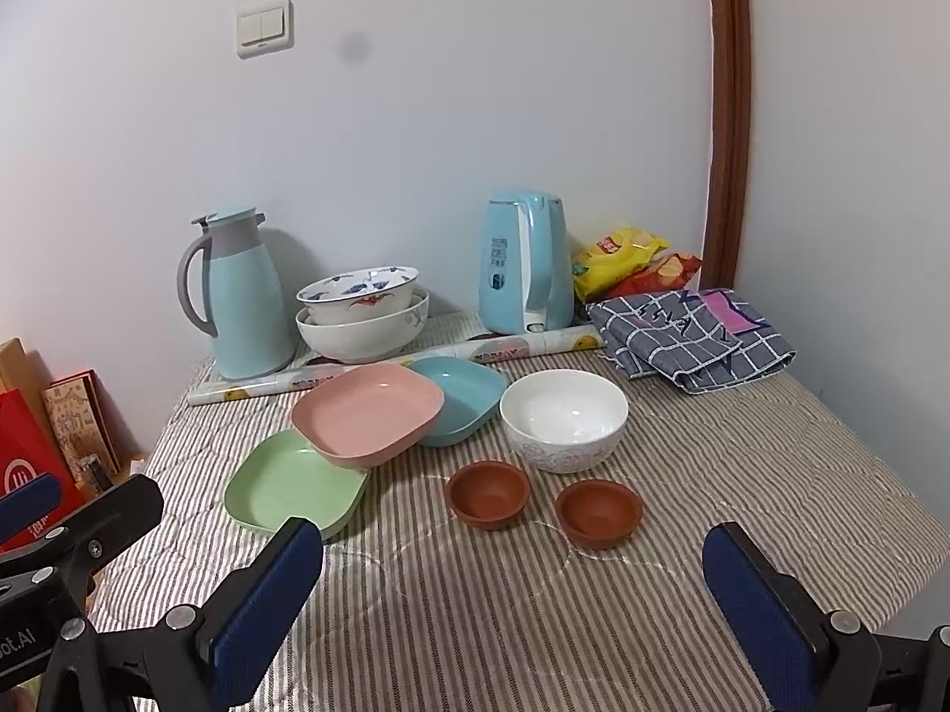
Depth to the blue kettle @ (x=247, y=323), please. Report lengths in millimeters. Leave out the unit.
539
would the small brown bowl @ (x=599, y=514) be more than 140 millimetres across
No.
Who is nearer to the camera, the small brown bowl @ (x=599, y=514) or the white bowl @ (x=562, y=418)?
small brown bowl
